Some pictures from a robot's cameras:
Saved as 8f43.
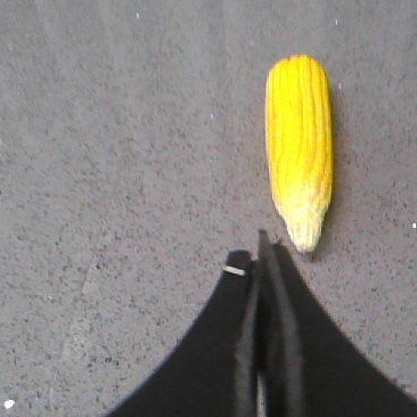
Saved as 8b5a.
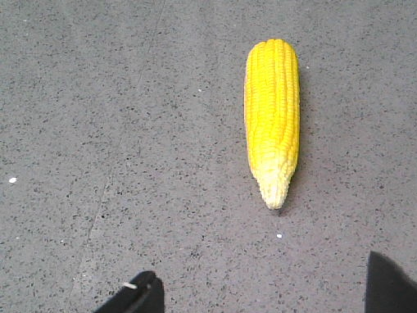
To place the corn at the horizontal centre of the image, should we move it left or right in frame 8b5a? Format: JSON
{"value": "left"}
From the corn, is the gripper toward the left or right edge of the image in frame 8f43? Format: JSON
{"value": "left"}
